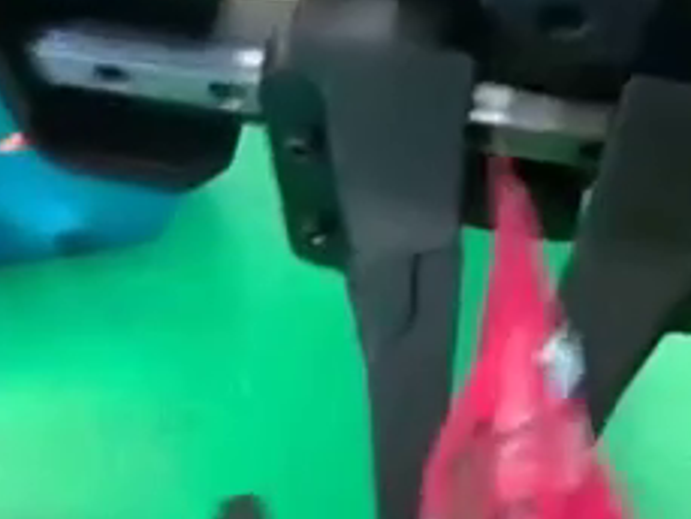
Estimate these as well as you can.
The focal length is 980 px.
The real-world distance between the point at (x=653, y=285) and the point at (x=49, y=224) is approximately 0.41 m.
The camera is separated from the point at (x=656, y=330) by 0.13 m.
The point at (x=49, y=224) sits 0.49 m from the camera.
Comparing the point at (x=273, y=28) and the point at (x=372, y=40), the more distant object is the point at (x=273, y=28).
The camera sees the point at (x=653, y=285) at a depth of 0.13 m.
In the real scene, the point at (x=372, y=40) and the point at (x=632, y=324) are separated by 0.05 m, point to point.
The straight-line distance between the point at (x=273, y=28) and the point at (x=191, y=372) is 0.27 m.
